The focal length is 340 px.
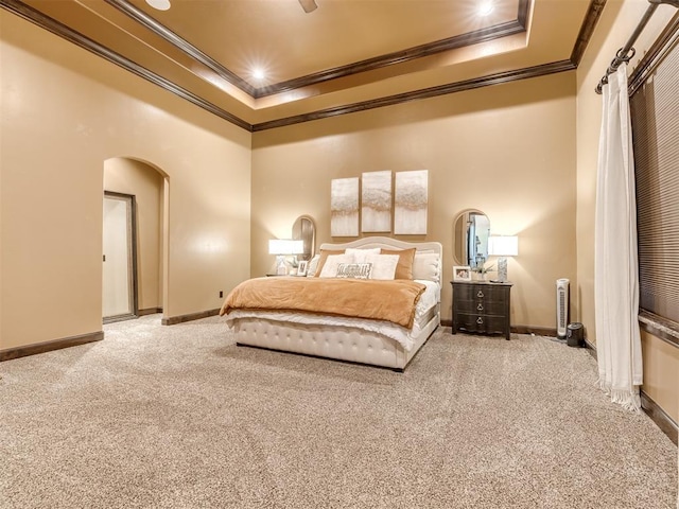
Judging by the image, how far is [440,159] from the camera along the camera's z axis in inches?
190

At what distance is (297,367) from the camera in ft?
9.94

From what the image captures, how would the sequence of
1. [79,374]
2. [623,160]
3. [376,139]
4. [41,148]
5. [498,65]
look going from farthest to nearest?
[376,139] > [498,65] > [41,148] > [79,374] > [623,160]

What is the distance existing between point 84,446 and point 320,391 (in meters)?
1.41

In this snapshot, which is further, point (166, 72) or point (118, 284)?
point (118, 284)

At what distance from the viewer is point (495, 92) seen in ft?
14.8

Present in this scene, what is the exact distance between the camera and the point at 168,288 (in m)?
4.82

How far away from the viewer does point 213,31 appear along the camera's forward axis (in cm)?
387

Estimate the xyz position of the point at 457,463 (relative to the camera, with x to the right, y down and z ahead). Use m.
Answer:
(0.58, 1.03, 1.65)

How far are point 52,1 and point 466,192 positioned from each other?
495 centimetres

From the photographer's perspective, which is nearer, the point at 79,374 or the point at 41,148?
the point at 79,374

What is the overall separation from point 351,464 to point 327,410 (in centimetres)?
57

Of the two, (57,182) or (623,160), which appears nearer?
(623,160)

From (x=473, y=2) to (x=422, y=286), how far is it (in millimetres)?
2929

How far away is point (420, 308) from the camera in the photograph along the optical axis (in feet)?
10.5

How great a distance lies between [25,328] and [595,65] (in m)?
6.17

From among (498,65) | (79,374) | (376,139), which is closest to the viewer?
(79,374)

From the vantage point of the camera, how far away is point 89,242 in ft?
12.6

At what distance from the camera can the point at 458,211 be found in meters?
4.72

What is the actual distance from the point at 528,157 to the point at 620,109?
2055 millimetres

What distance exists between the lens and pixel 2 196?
10.3ft

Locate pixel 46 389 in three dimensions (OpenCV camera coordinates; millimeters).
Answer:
(-2192, 1011, 2518)

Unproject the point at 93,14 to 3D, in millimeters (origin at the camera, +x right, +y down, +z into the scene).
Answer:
(-2436, -2383, 3342)
